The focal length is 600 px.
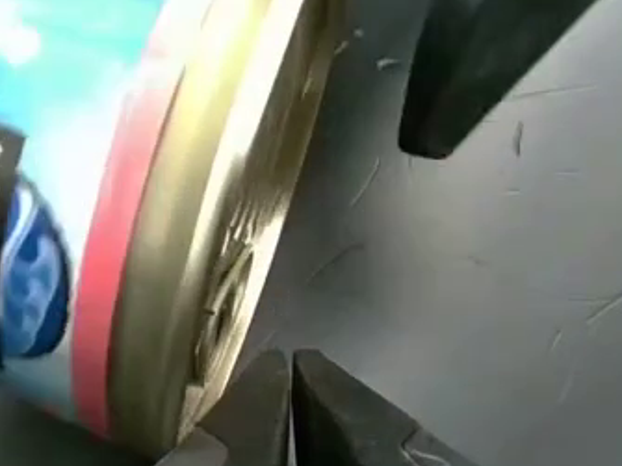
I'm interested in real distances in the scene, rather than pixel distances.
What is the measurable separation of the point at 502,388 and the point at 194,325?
9.1 centimetres

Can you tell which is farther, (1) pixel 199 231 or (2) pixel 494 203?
(2) pixel 494 203

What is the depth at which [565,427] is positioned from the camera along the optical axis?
0.136 m

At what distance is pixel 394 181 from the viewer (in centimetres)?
15.7

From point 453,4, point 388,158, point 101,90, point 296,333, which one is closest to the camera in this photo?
point 101,90

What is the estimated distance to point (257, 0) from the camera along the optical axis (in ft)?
0.217

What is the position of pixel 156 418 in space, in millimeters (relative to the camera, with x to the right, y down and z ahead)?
(-20, 24, 74)

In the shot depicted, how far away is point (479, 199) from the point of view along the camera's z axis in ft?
0.525

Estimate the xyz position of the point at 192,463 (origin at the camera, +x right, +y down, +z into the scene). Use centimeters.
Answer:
(-1.3, 2.5, 6.2)

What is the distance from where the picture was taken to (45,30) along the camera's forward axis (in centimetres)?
6.5

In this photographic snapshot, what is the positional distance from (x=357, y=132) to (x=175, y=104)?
101 mm

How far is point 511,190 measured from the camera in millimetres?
163

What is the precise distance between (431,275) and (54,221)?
100mm

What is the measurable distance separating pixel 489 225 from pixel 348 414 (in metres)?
0.092

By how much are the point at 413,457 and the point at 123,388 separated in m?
0.035

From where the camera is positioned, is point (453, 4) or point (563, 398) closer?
point (453, 4)

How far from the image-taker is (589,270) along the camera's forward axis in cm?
15.7

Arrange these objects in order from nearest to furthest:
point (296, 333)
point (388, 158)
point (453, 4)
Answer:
point (453, 4) → point (296, 333) → point (388, 158)

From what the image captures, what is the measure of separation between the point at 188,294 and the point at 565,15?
71 mm

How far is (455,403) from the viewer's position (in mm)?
133

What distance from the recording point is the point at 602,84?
189 mm

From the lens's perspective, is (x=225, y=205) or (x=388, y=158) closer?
(x=225, y=205)

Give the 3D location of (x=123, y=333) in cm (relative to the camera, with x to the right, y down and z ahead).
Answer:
(-2.2, 1.2, 6.8)
